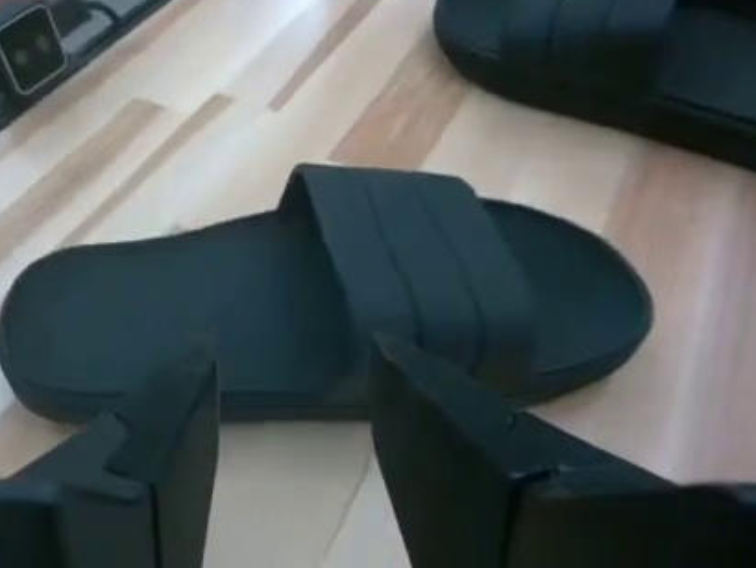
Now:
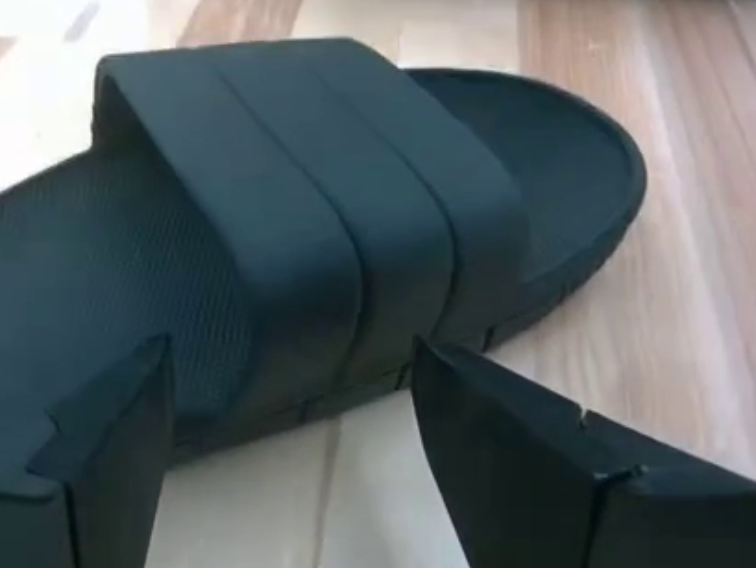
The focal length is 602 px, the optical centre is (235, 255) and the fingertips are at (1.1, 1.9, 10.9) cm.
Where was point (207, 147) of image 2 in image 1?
[348, 241]
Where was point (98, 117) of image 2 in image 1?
[287, 196]
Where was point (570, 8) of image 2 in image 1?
[671, 173]
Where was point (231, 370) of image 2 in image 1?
[330, 370]
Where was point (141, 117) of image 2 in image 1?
[314, 206]
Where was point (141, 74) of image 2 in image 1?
[320, 179]
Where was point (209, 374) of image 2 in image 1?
[319, 370]
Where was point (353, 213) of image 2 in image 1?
[421, 297]
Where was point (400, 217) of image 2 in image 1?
[449, 306]
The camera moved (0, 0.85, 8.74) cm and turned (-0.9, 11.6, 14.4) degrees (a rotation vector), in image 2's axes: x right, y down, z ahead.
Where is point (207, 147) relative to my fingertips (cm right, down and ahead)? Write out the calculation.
In image 1: (348, 241)
Lens distortion: small
Without the rotation = (348, 241) rotated by (0.9, -11.6, -14.4) degrees = (218, 220)
Shift in y = 220 − 147 = 73 px
Pixels from centre = 220 − 255 = -35 px
Depth = (focal length × move down − pixels from centre × move ahead) ÷ shift = (602 × 0.85 − (-35) × 8.74) ÷ 73 = (511.7 − (-305.9)) ÷ 73 = 817.6 ÷ 73 = 11.2 cm
Right of the camera = (x − centre x) × depth ÷ focal length = (207 − 235) × 11.2 ÷ 602 = -0.5 cm
Down from the camera = (y − centre y) × depth ÷ focal length = (147 − 255) × 11.2 ÷ 602 = -2.0 cm
Offset = (right, down, depth) − fingertips = (-0.5, -2.0, 11.2) − (1.1, 1.9, 10.9) = (-1.6, -3.9, 0.3) cm
Would closing now pinch that exact spot? no
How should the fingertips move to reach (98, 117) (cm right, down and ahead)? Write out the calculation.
In image 1: (287, 196)
Lens distortion: small
Without the rotation = (287, 196) rotated by (0.9, -11.6, -14.4) degrees = (148, 190)
Shift in y = 190 − 117 = 73 px
Pixels from centre = 190 − 255 = -65 px
Depth = (focal length × move down − pixels from centre × move ahead) ÷ shift = (602 × 0.85 − (-65) × 8.74) ÷ 73 = (511.7 − (-568.1)) ÷ 73 = 1079.8 ÷ 73 = 14.8 cm
Right of the camera = (x − centre x) × depth ÷ focal length = (98 − 235) × 14.8 ÷ 602 = -3.4 cm
Down from the camera = (y − centre y) × depth ÷ focal length = (117 − 255) × 14.8 ÷ 602 = -3.4 cm
Offset = (right, down, depth) − fingertips = (-3.4, -3.4, 14.8) − (1.1, 1.9, 10.9) = (-4.5, -5.3, 3.9) cm
Would closing now pinch that exact spot? no
